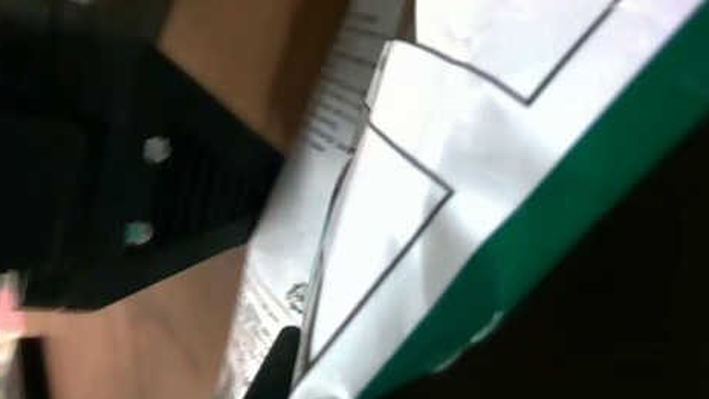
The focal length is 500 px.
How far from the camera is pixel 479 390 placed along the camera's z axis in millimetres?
115

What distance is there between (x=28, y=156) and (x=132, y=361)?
21.3 cm

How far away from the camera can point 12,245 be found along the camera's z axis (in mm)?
81

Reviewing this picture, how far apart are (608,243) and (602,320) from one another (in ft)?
0.05

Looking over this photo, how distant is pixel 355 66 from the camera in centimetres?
15.7

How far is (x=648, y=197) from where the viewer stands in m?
0.10

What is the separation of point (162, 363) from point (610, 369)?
199 mm

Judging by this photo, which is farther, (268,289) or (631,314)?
(268,289)

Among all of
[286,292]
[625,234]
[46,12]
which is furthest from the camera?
[286,292]

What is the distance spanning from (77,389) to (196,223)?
0.874 feet

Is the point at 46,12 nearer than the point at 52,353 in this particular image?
Yes

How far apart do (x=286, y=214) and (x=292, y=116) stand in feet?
0.14

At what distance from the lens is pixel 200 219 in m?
0.13

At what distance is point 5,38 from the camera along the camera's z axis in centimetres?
7.1

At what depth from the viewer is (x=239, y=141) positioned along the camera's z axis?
130 millimetres

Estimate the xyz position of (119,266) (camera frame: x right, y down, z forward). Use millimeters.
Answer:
(-55, 16, 112)

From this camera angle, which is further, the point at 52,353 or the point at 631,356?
the point at 52,353

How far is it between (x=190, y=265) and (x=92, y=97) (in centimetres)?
6.3

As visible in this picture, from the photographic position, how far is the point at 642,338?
0.09 m

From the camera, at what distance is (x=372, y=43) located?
15.3cm

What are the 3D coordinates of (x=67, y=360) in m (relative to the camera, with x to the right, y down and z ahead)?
(-0.207, 0.116, 0.344)

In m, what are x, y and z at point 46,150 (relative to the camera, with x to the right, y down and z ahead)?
(-0.053, -0.008, 0.080)

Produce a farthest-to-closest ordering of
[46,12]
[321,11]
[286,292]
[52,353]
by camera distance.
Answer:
1. [52,353]
2. [321,11]
3. [286,292]
4. [46,12]
